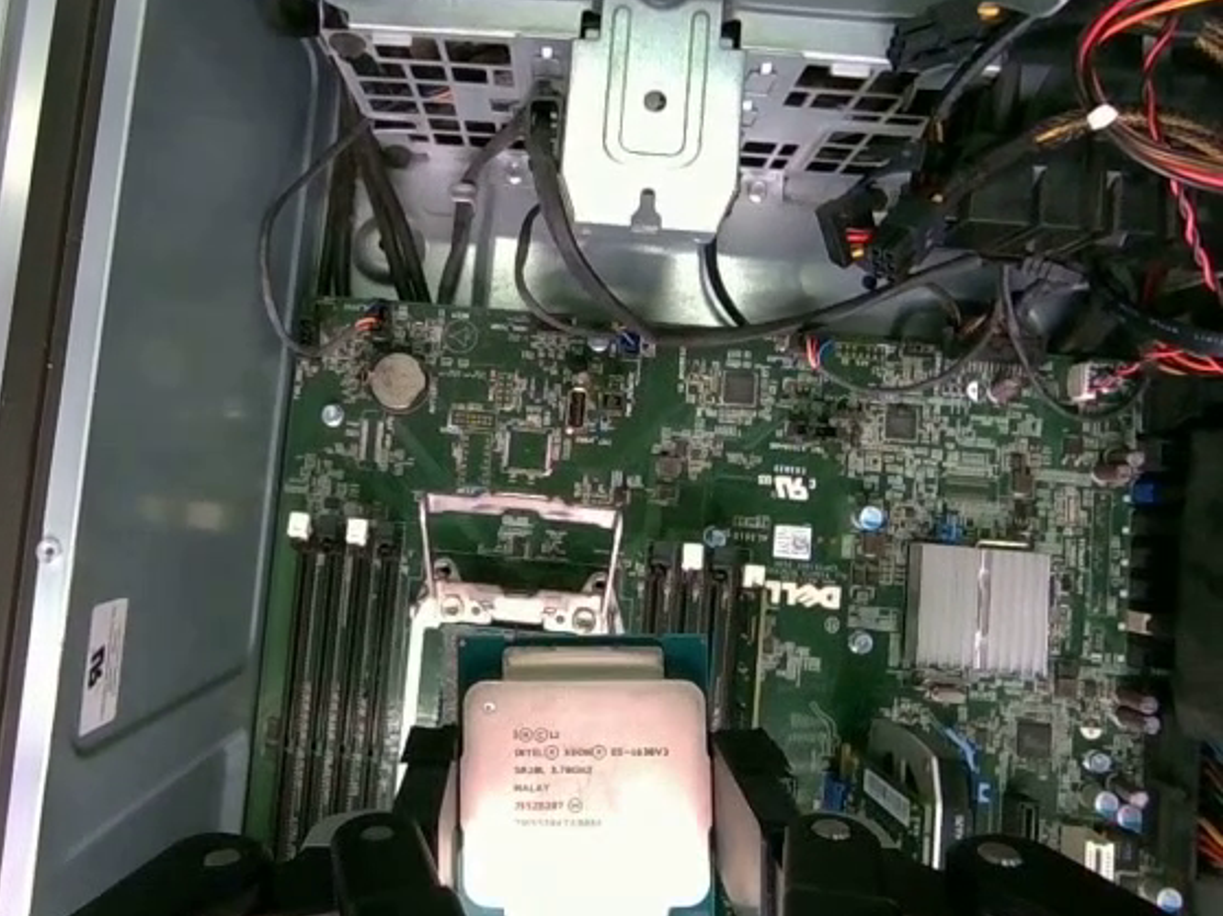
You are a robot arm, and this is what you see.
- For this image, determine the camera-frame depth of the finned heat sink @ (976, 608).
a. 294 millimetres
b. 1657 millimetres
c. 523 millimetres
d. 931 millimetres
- a
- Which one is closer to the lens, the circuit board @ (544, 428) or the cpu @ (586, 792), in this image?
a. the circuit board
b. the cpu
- b
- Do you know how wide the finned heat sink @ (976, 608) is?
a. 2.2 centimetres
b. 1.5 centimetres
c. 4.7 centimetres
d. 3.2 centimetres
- c
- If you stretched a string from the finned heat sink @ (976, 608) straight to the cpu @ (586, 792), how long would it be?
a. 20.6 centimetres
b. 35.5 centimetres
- a
